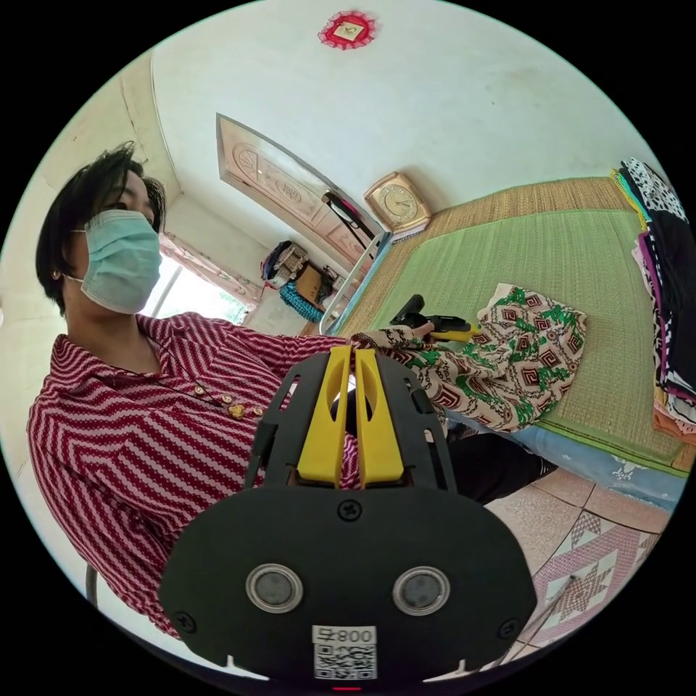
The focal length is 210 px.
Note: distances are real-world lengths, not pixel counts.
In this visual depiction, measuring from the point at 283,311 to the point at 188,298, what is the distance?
63.76 inches

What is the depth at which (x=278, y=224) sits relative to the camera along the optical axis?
6.835 feet

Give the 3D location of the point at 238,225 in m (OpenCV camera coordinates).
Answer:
(-1.705, -1.936, 2.441)

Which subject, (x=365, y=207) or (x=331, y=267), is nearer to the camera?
(x=365, y=207)

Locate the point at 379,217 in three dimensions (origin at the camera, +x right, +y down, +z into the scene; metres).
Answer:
(0.187, -0.979, 1.269)

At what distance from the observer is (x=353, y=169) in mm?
1018

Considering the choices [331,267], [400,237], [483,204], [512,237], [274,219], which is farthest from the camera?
[331,267]

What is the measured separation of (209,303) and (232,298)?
15.71 inches

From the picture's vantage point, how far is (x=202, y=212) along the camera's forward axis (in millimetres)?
2180

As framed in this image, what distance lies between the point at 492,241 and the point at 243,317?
3.324m

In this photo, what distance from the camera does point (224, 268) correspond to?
2594 millimetres

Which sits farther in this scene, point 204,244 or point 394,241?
point 204,244

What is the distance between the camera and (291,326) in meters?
3.341

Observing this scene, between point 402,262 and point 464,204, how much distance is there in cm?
53.8

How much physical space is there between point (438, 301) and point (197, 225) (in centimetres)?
349.5

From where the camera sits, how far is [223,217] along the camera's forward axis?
2.357 meters

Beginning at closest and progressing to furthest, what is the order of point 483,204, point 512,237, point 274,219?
point 512,237
point 483,204
point 274,219

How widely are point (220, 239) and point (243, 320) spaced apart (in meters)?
1.343

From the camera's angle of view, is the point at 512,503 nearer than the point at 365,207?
Yes

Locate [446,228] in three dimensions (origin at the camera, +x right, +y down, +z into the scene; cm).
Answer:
(54.1, -72.8, 98.7)

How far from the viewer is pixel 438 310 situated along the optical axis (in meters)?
0.784

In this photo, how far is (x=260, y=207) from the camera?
1.865 meters

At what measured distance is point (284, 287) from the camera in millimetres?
2637
